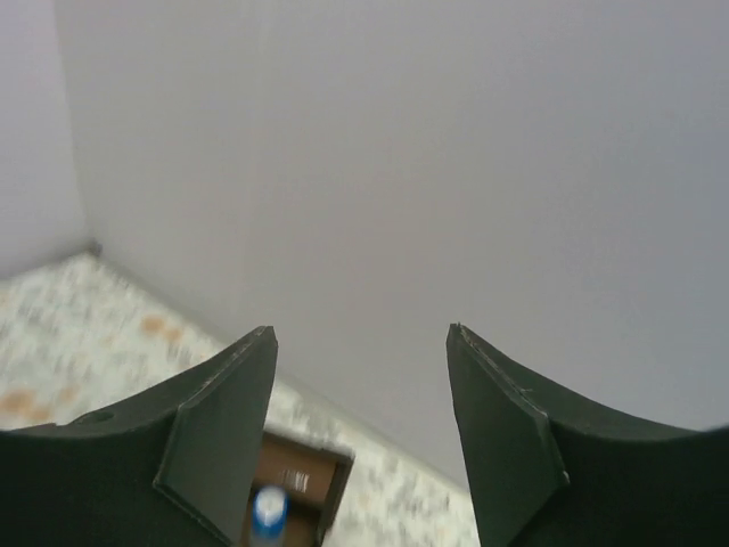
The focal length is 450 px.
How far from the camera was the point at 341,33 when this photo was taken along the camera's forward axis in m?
0.462

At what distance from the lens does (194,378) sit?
9.6 centimetres

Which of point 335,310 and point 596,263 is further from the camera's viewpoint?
point 335,310

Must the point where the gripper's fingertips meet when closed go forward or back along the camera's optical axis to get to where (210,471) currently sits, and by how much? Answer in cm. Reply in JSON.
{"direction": "back", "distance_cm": 6.1}

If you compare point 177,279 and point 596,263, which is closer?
point 596,263

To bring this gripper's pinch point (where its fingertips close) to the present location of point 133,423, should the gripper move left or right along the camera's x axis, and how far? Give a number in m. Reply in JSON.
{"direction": "left", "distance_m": 0.035}

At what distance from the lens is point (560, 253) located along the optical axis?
43.4 centimetres

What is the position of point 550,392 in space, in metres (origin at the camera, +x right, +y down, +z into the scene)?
(0.037, 0.023, 0.088)

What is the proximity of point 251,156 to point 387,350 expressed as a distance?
0.319m

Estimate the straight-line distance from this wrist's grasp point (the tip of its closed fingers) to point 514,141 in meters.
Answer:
0.335

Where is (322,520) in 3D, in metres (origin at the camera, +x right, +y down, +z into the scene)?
(-0.035, 0.200, 0.369)

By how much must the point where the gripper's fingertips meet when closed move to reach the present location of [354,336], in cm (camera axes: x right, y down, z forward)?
(-1.3, 6.3, 48.1)

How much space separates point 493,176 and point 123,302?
0.603m

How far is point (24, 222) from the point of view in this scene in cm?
74.8

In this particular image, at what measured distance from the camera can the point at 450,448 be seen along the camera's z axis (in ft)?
2.004

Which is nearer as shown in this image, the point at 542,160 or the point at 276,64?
the point at 542,160

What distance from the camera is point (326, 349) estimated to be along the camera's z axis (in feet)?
2.193

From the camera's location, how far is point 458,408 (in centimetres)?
13.2

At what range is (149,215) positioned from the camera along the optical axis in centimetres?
76.6

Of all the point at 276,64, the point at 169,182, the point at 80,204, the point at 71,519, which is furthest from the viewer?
the point at 80,204

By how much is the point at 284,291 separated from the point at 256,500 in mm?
349

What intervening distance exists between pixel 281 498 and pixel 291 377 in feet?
1.006

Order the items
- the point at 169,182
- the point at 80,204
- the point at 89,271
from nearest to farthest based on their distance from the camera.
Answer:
the point at 169,182 < the point at 89,271 < the point at 80,204

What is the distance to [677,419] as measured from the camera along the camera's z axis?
43.9 cm

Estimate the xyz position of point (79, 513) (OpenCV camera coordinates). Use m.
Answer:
(-0.035, 0.029, 0.054)

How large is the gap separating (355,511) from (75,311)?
51.3 centimetres

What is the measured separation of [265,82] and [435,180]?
24.5 centimetres
